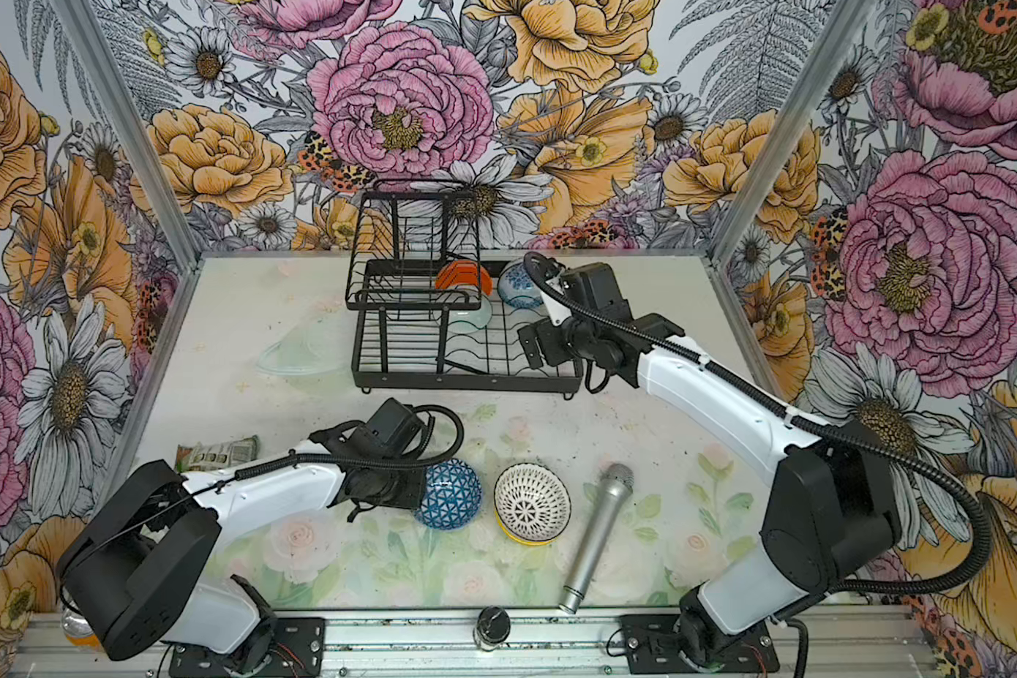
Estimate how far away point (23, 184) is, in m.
0.765
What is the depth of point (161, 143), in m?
1.059
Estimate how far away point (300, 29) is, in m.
0.906
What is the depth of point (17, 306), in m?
0.759
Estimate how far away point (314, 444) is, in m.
0.624
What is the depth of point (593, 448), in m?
0.945
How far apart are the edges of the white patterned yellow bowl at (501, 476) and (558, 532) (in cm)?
11.2
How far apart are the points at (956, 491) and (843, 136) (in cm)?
71.0
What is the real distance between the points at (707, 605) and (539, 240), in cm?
79.8
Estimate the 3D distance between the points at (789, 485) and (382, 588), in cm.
57.3
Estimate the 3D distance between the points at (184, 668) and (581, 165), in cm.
105.1
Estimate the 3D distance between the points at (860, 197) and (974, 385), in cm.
32.9
